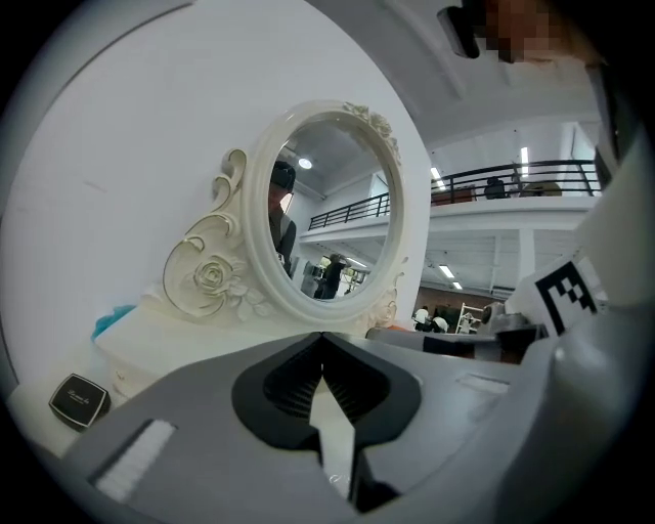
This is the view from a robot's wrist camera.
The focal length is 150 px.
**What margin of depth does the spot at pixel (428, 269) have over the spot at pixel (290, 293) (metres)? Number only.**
3.820

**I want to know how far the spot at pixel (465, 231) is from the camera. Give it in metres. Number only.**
1.944

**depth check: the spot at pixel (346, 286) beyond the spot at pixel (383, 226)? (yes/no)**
No

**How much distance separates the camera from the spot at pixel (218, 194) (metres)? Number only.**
0.227

